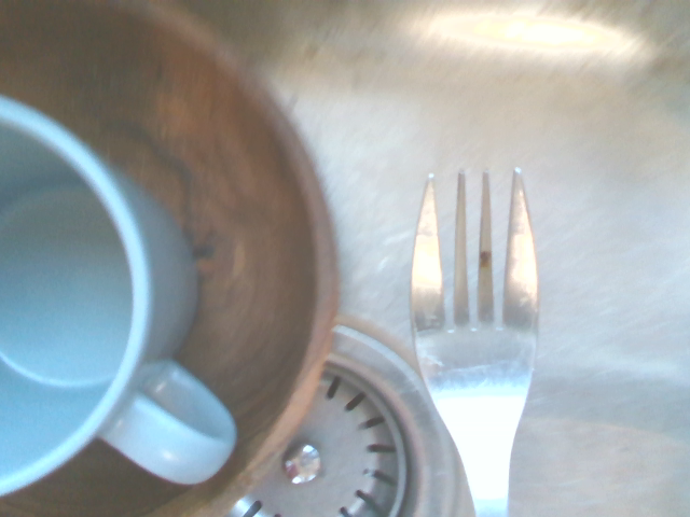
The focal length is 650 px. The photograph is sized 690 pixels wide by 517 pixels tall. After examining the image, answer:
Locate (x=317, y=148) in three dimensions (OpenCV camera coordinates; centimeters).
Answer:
(-1.3, -4.7, 29.2)

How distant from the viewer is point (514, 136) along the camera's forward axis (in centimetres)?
29.0

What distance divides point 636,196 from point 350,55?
0.140 m

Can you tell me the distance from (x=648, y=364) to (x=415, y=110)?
0.491ft

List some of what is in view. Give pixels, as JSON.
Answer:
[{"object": "fork", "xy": [475, 361]}]

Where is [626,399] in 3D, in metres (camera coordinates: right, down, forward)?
(0.121, 0.063, 0.284)

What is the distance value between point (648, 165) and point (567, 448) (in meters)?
0.128

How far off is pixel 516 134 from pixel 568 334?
0.298 feet

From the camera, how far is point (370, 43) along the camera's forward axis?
29.2 cm

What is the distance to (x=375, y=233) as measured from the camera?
0.291 metres

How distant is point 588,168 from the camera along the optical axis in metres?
0.289

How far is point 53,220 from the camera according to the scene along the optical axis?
26.5cm

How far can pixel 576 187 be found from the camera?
0.947 feet

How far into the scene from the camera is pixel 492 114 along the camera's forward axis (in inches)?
11.44

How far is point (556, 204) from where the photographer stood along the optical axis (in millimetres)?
289
